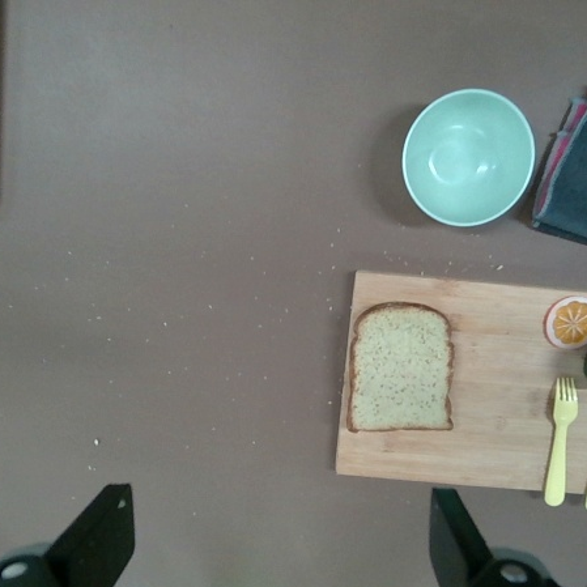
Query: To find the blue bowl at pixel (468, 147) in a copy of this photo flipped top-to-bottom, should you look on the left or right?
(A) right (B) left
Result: A
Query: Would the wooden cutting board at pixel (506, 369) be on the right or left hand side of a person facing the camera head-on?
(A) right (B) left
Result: B
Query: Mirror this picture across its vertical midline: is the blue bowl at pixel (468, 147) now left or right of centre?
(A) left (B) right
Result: A
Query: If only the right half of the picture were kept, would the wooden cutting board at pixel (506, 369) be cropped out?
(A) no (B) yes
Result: A
